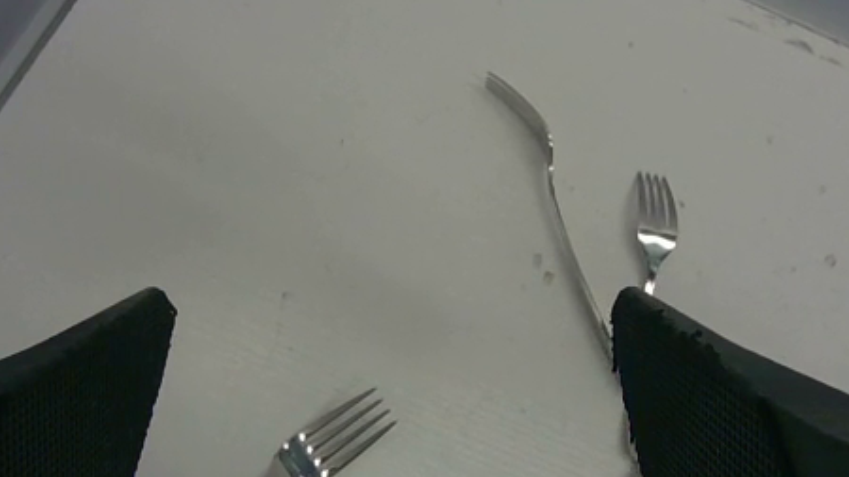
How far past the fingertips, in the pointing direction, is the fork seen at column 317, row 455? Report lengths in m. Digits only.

0.071

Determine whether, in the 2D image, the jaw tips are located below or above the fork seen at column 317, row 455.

above

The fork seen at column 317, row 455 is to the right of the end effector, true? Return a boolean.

false

